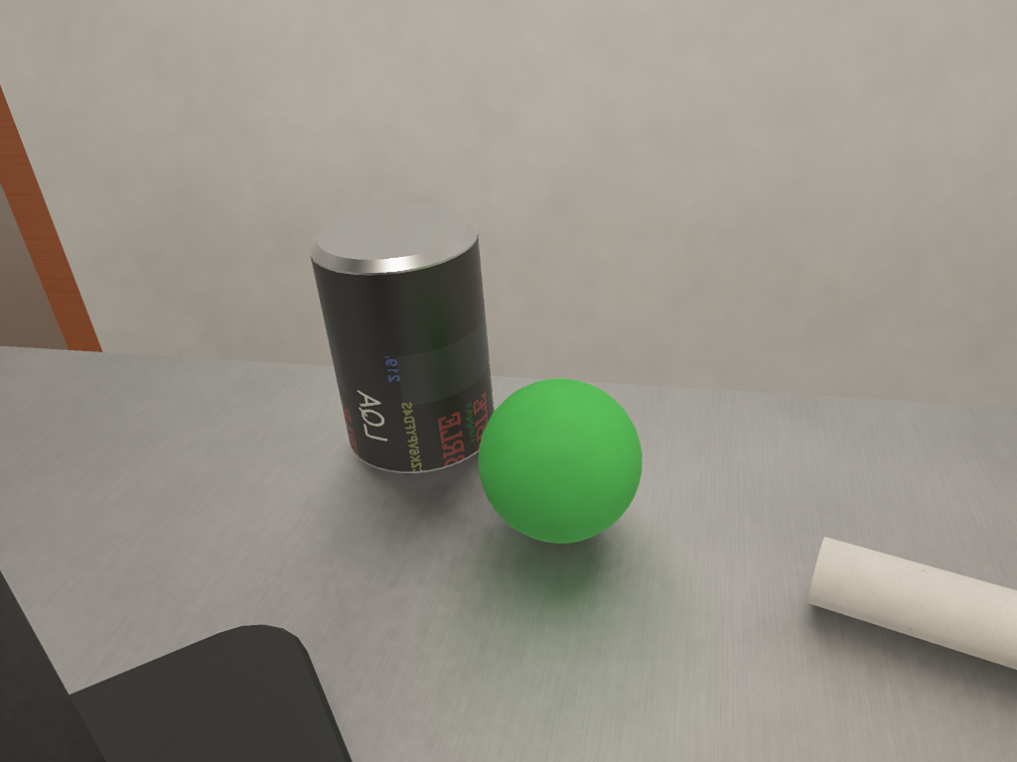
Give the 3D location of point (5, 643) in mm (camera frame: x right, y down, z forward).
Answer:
(-91, 48, 143)

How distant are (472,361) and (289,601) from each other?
0.418 feet

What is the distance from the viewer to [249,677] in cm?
26.9

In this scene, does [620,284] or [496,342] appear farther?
[496,342]

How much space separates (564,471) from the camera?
290 millimetres

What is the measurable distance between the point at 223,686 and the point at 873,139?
46.2 cm

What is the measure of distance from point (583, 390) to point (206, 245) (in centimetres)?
44.0

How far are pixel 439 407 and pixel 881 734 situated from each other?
0.682 feet

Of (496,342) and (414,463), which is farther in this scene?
(496,342)

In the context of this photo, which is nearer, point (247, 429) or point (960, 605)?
point (960, 605)

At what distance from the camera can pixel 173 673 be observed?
0.895ft

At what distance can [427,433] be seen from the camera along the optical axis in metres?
0.359

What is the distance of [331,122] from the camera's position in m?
0.557

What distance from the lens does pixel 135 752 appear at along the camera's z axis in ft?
0.812

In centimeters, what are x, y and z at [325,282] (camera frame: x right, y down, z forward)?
(-7.7, -4.2, 33.2)

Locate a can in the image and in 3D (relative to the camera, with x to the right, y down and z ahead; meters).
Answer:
(406, 334), at (-0.043, -0.019, 0.332)

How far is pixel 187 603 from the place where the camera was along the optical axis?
1.030 feet

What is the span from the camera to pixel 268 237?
61.8cm
